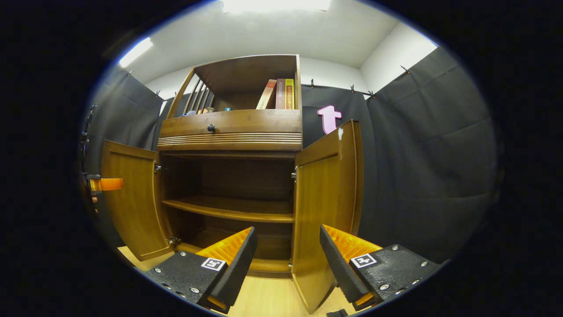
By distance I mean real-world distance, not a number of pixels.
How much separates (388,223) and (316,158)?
3.222 ft

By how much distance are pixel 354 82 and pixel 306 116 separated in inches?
63.69

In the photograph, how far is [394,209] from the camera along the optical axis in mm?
691

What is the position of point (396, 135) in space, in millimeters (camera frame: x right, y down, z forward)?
(824, -215, 760)

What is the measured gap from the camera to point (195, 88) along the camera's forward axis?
60.6 cm

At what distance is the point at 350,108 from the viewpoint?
1017 millimetres

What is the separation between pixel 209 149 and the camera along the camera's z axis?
424mm

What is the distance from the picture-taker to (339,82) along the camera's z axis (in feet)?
5.597

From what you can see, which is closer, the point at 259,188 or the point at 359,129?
the point at 359,129

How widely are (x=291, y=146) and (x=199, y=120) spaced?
0.352 metres

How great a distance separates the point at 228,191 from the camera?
0.782 metres

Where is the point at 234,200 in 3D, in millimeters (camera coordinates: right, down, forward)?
(-247, 224, 662)

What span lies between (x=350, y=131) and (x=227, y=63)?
80.7cm

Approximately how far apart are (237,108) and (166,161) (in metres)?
0.585

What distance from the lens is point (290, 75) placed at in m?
0.701

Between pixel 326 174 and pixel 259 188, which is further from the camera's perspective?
pixel 259 188

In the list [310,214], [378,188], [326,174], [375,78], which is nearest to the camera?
[326,174]

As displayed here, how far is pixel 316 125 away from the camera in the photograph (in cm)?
98.5

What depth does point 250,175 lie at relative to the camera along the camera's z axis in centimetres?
79.6

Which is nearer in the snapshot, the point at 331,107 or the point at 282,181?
the point at 282,181

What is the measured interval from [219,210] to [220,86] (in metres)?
0.866

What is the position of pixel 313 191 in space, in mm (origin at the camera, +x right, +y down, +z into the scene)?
(61, 67, 269)

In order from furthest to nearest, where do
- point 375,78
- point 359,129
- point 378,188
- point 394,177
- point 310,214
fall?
point 375,78
point 378,188
point 394,177
point 310,214
point 359,129
